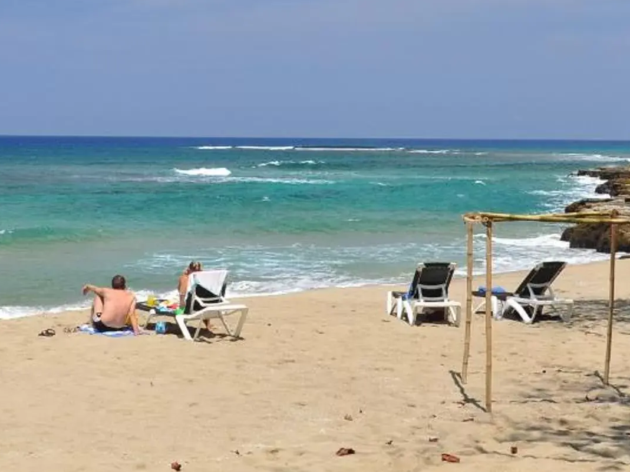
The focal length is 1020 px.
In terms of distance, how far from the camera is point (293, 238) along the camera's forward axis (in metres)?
29.6

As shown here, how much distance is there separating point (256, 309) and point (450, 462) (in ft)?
27.0

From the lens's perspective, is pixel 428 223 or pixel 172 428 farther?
pixel 428 223

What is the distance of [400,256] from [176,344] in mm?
13304

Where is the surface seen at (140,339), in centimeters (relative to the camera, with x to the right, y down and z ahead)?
(-223, 131, 1304)

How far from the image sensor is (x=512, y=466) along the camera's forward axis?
760 centimetres

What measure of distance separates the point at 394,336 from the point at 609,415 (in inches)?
186

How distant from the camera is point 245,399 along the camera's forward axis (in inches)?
396

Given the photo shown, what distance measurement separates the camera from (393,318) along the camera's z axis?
1503 cm

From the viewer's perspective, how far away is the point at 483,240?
102 ft

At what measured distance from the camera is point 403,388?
412 inches

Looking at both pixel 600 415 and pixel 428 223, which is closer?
pixel 600 415

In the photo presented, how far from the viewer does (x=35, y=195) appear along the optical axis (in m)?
45.9

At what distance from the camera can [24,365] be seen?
1140 cm

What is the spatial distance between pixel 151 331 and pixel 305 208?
1025 inches

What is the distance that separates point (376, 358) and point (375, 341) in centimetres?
114

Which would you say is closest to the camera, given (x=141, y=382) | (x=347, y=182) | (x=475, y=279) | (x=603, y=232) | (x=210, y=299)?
(x=141, y=382)

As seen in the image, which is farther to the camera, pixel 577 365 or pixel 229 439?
pixel 577 365

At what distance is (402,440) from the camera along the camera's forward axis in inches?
331

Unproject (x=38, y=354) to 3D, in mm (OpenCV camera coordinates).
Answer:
(-3279, 1409, 11996)

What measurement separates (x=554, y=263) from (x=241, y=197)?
31033 millimetres

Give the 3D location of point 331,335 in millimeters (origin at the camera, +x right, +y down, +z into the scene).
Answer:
(163, 1258, 13597)

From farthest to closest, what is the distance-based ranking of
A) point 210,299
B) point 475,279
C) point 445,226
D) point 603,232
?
point 445,226, point 603,232, point 475,279, point 210,299
